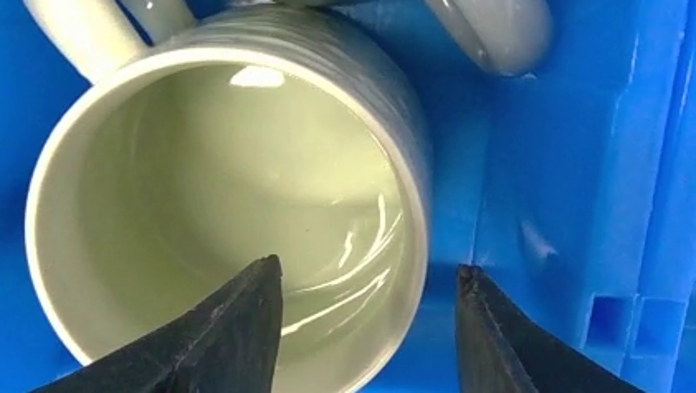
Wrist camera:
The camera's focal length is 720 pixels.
how far away is the spot at (374, 123) from the camera in this shot
[A] 15 cm
[B] 22 cm
[C] 10 cm
[D] 34 cm
A
Can you tell how far the spot at (524, 339) is from the camera?
[A] 10 cm
[B] 5 cm
A
How far off is the spot at (146, 248) from whoever took this picture?
[A] 21 cm
[B] 32 cm
A
does the spot at (181, 382) sit further than 5.1 cm away from the lens
[A] No
[B] Yes
B
Need depth of the spot at (252, 232) from the camera.
[A] 12 cm
[B] 24 cm
B
Straight-line distance, the spot at (453, 255) to the spot at (524, 339)?
[A] 16 cm
[B] 8 cm
A
Compute the depth of the spot at (359, 210) in camera coordinates.
[A] 78 cm
[B] 35 cm
[C] 52 cm
[D] 23 cm
D
